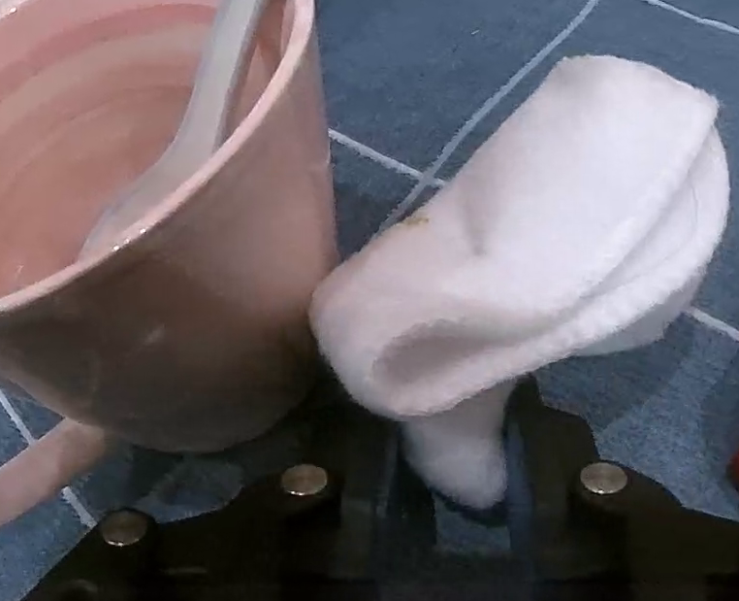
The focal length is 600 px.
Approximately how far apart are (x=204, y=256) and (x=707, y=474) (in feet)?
0.347

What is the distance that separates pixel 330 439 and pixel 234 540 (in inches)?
1.07

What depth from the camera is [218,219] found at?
0.073 m

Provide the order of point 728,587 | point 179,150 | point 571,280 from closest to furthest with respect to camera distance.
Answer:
point 728,587 < point 571,280 < point 179,150

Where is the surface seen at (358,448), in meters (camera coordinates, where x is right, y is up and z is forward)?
(-0.002, -0.023, 0.093)

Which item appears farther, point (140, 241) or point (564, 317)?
point (564, 317)

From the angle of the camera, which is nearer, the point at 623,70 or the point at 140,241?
the point at 140,241

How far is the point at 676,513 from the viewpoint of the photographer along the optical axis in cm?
7.0

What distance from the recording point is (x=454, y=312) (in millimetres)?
87

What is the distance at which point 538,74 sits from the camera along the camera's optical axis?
0.177 metres

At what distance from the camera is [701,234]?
86 millimetres

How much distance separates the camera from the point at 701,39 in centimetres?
17.7

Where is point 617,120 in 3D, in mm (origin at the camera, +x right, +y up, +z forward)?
(40, 28, 87)

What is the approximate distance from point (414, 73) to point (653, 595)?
0.560ft

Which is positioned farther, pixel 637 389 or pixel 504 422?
pixel 637 389

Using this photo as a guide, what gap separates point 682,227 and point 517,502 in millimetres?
51

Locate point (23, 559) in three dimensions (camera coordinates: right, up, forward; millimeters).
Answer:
(-86, -66, 119)

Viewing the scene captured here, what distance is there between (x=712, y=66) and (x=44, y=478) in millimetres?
227

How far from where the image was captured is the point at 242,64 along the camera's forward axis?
0.325 feet

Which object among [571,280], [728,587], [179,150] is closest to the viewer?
[728,587]

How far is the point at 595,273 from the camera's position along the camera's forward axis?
0.084 metres

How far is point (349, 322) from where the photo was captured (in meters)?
0.093
